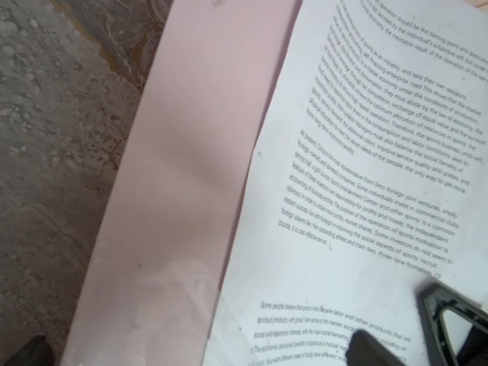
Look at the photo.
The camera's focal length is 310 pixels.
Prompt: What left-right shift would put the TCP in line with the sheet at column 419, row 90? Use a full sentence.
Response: In the left-right direction, the sheet at column 419, row 90 is displaced from the claw by 148mm right.

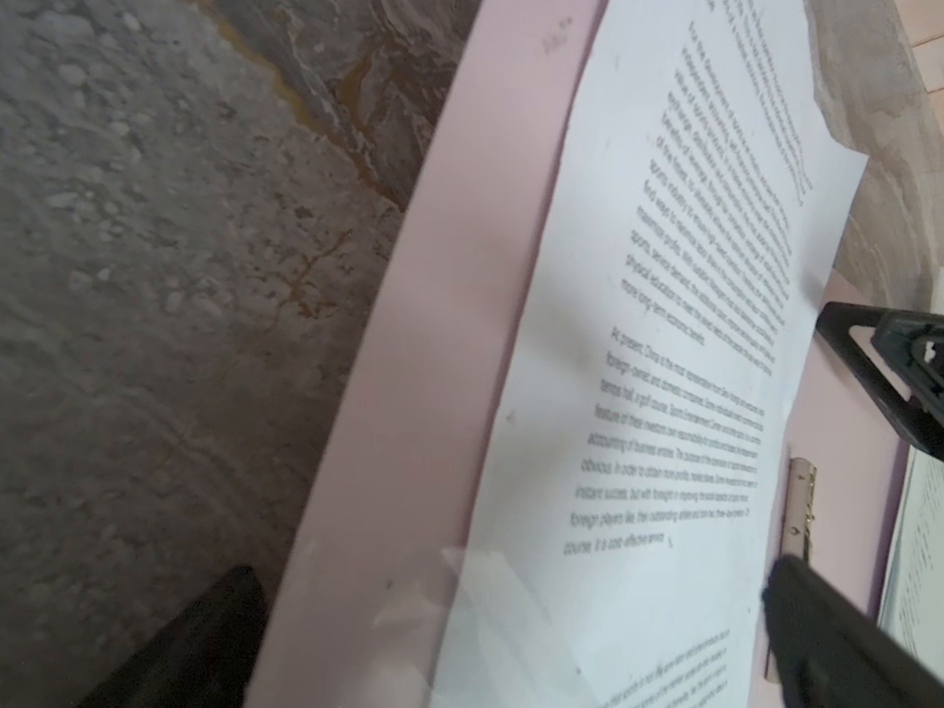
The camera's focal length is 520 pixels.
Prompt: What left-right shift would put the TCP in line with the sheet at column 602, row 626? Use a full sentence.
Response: In the left-right direction, the sheet at column 602, row 626 is displaced from the claw by 25mm right.

